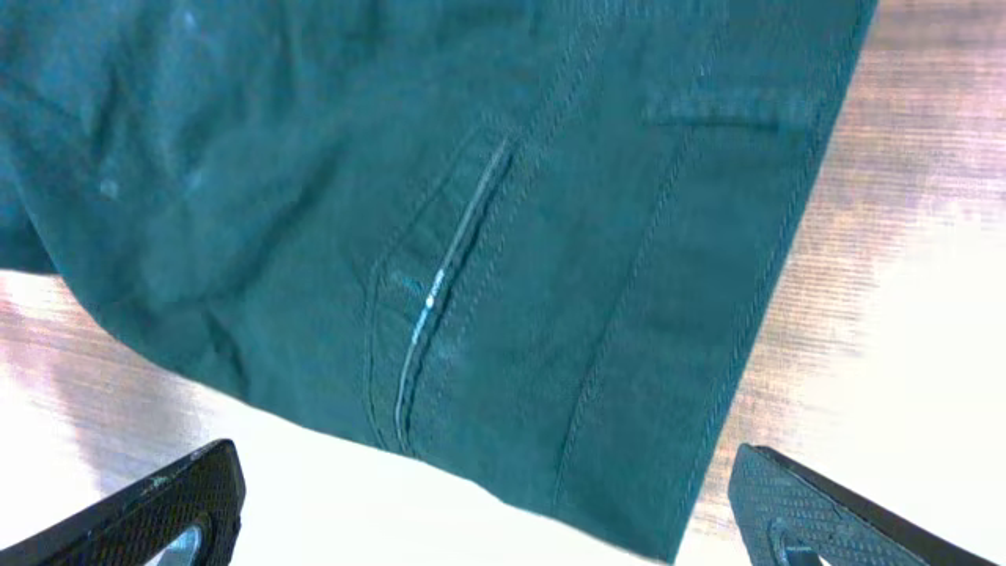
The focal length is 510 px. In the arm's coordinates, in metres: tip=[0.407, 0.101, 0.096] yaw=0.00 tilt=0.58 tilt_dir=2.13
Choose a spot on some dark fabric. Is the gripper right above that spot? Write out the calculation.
Dark fabric: at (294, 162)
Spot straight below the gripper: (567, 406)
Gap right in the image ≈ -0.118 m
Gap up in the image ≈ 0.090 m
Image right, in the arm's axes = (cos(yaw), sin(yaw)) = (cos(0.00), sin(0.00)) = (1.000, 0.000)
Image up, in the arm's axes = (-sin(yaw), cos(yaw)) = (0.000, 1.000)
Move = gap right × image right + gap up × image up = -0.118 × (1.000, 0.000) + 0.090 × (0.000, 1.000) = (-0.118, 0.090) m
Goal = tip + move = (0.407, 0.101) + (-0.118, 0.090) = (0.289, 0.191) m
Distance to move = √((-0.118)² + 0.090²) = 0.148 m
Lined up (within 0.02 m)? 0.148 ≥ 0.02, so no
